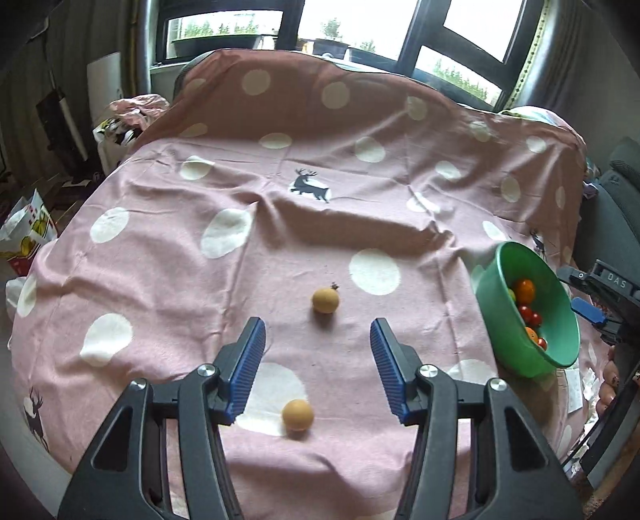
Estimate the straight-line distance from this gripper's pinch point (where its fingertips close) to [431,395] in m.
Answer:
0.075

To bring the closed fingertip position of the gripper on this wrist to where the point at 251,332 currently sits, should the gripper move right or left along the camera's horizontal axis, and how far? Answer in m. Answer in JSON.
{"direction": "left", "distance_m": 0.031}

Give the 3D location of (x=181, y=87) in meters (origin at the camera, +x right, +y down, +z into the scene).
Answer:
(-0.335, -0.421, 0.406)

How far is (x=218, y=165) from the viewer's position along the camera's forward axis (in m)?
0.351

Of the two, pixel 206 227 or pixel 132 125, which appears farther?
pixel 132 125

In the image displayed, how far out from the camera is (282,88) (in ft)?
1.478

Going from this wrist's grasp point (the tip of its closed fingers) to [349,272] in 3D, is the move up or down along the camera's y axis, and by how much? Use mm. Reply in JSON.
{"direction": "up", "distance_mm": 23}

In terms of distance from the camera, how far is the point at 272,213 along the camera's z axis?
0.945 ft

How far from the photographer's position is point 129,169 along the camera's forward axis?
32.3 centimetres

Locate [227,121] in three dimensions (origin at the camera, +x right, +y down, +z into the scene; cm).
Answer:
(-21.2, -32.0, 46.4)

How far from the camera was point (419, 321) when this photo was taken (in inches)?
10.14

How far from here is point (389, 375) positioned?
86mm

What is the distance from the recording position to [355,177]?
42.3 cm

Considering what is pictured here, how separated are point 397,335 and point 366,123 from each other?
455mm

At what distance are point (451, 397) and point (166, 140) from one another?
0.592m

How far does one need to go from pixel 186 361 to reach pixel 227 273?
3.57 inches

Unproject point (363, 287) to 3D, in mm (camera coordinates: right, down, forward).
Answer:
(48, 29, 279)

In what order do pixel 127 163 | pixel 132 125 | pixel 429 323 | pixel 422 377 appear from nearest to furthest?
pixel 422 377
pixel 429 323
pixel 127 163
pixel 132 125

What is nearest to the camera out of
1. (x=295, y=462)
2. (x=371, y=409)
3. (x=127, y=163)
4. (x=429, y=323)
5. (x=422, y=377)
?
(x=422, y=377)

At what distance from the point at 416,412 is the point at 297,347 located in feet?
0.543

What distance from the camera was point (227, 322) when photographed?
20.2cm

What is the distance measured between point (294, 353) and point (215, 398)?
0.497ft

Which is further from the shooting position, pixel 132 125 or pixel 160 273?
pixel 132 125

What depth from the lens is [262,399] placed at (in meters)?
0.179

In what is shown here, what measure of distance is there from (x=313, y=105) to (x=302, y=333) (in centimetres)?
48.3

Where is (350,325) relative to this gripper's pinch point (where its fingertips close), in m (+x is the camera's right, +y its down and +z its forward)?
(0.031, 0.030, 0.114)

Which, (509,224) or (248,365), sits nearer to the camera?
(248,365)
